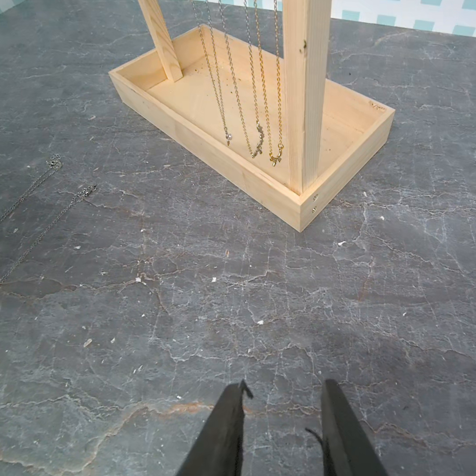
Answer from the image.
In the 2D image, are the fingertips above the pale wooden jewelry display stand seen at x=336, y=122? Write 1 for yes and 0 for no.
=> 0
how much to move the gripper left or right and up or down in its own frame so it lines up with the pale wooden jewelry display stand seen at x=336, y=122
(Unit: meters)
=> right 0.062 meters, then up 0.048 meters
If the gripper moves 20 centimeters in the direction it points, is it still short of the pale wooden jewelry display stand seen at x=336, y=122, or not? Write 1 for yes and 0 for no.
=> 1
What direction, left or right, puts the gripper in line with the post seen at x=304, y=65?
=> right
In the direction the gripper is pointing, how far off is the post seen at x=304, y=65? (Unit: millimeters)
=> about 136 millimeters
